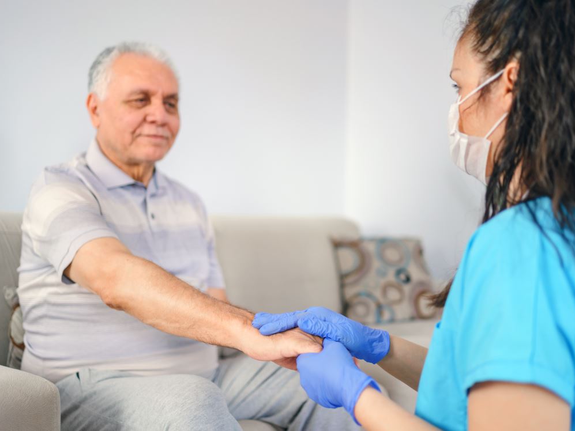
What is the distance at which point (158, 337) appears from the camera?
4.59 ft

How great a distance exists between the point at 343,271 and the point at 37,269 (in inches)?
50.4

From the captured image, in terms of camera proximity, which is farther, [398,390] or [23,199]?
[23,199]

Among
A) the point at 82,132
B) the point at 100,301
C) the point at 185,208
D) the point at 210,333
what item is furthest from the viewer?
the point at 82,132

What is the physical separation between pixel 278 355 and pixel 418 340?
951 mm

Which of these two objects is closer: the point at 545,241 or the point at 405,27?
the point at 545,241

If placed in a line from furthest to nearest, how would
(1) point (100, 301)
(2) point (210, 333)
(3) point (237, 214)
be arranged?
(3) point (237, 214), (1) point (100, 301), (2) point (210, 333)

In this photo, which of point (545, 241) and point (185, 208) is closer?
point (545, 241)

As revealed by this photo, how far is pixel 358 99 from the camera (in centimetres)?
306

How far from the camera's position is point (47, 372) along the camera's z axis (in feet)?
4.37

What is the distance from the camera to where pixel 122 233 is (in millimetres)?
1464

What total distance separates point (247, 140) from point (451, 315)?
78.3 inches

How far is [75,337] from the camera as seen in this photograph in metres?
1.35

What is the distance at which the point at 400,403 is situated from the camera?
1462 mm

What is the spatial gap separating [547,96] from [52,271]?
45.0 inches

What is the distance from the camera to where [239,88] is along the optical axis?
8.50 ft

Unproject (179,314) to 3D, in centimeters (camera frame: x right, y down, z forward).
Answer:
(-21, 20, 113)

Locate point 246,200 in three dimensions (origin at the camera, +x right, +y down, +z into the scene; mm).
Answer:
(-191, -71, 2636)

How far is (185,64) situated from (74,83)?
50cm

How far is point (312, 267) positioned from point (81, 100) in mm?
1083

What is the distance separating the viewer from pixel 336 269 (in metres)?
2.37

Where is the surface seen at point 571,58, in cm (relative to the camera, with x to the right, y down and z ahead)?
(37, -21, 73)

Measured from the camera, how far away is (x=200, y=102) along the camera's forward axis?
96.2 inches
